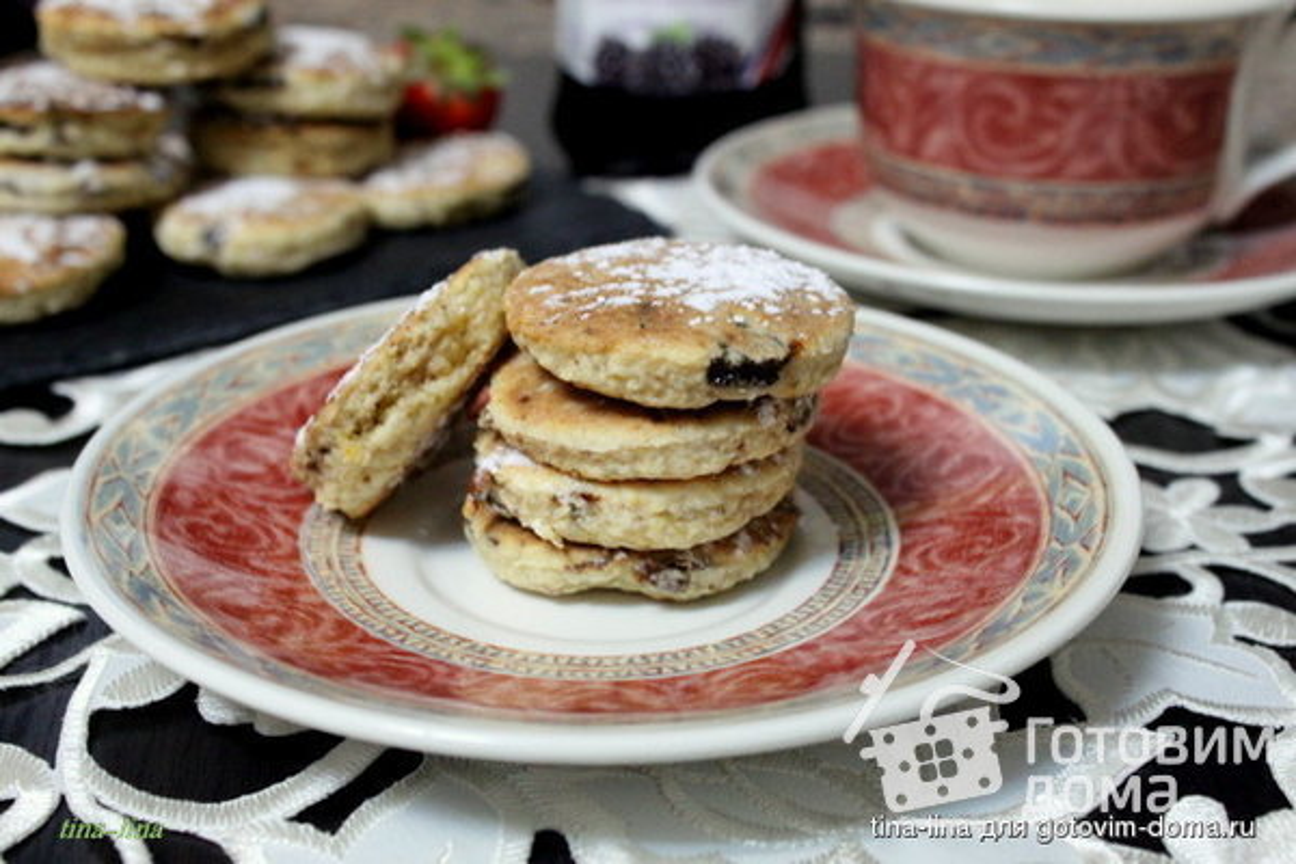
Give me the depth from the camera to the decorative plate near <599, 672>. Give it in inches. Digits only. 11.8
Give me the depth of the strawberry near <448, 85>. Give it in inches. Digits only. 23.7
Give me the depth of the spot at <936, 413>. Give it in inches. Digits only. 14.8
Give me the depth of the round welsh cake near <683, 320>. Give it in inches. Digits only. 12.4
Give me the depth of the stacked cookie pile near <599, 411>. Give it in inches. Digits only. 12.6
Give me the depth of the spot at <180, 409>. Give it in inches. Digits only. 14.3
